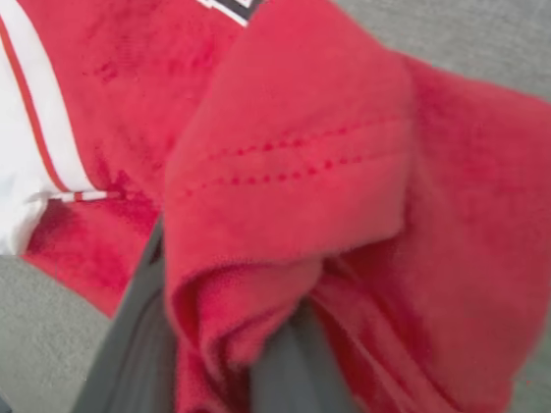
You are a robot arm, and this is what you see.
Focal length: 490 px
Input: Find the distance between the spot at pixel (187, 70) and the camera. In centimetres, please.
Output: about 17.8 centimetres
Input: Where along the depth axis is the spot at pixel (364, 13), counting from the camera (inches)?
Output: about 6.7 inches
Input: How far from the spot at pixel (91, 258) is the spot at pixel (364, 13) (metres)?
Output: about 0.141 metres
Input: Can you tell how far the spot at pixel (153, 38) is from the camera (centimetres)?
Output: about 18.2 centimetres
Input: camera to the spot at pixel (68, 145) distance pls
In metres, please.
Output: about 0.174 metres
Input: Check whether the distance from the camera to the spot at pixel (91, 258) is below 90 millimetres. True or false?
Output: false
